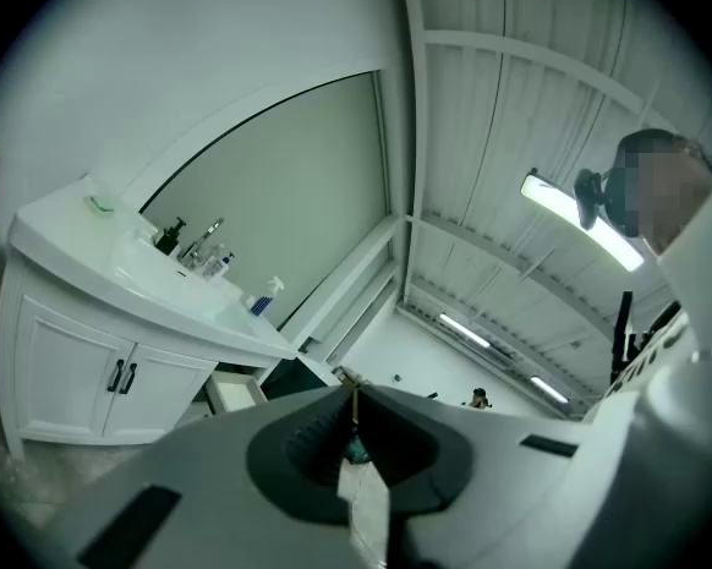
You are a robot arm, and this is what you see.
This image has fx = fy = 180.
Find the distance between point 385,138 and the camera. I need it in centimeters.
roughly 148.4 centimeters
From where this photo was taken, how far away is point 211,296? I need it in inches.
roughly 27.5 inches
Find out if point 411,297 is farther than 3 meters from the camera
yes
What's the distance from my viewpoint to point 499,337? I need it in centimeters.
roughly 283.4 centimeters
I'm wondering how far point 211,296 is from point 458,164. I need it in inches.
roughly 88.6 inches
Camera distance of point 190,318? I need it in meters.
roughly 0.351 meters
